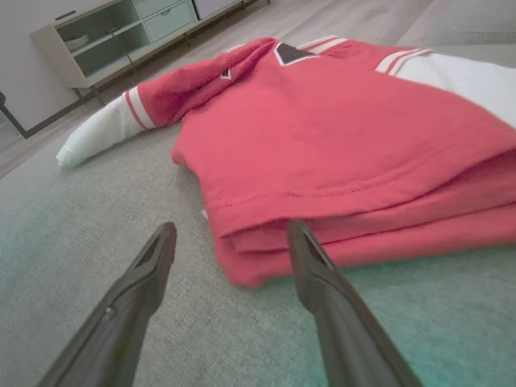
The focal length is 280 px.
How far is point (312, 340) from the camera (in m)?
0.104
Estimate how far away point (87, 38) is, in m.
1.634
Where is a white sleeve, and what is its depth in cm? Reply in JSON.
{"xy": [111, 127], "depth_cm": 27.9}
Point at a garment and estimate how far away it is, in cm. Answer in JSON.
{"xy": [335, 144], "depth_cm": 14.1}
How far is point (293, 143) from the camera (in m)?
0.154
